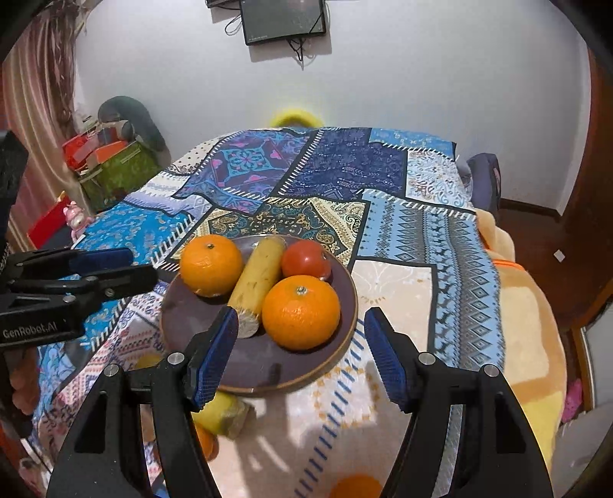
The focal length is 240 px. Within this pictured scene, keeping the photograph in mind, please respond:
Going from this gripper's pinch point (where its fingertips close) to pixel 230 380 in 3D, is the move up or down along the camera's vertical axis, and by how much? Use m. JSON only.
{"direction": "down", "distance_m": 0.062}

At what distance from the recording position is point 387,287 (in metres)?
0.23

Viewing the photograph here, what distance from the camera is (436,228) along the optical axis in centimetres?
29.7

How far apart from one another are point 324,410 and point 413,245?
21.0 cm

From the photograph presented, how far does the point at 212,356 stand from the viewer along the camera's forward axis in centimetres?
8.0

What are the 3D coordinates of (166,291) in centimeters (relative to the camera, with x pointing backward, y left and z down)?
(-22.7, 14.4, 4.1)

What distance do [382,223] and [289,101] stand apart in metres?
1.08

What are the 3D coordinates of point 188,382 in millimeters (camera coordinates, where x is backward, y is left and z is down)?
(-65, 37, 43)

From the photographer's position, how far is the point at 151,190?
0.43 meters

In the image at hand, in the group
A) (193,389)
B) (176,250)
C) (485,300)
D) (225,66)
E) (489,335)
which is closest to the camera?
(193,389)

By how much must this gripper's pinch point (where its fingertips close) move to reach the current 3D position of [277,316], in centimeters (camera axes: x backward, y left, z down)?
(-4.5, 1.7, 1.1)

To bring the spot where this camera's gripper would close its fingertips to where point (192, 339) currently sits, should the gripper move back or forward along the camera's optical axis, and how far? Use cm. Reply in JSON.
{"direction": "back", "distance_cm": 4.3}

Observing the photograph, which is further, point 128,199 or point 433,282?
point 128,199

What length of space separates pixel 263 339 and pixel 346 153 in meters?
0.38

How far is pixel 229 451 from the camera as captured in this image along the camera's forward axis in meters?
0.13

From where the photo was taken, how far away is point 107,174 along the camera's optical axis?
98.8cm

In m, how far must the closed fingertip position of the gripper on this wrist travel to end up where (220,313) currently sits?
0.05

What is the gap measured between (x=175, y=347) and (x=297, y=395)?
0.11 m

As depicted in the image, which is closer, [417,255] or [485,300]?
[485,300]

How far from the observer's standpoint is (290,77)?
96.6 centimetres

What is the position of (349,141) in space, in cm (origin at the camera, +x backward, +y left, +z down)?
(-45.2, -10.6, -23.6)

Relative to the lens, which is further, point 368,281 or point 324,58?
point 324,58

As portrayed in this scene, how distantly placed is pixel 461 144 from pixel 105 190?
213.4cm

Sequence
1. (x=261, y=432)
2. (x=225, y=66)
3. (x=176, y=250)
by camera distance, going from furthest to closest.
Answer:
(x=225, y=66), (x=176, y=250), (x=261, y=432)

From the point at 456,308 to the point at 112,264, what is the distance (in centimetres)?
31.5

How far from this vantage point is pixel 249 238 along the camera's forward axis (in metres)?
0.29

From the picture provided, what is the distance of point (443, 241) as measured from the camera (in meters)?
0.27
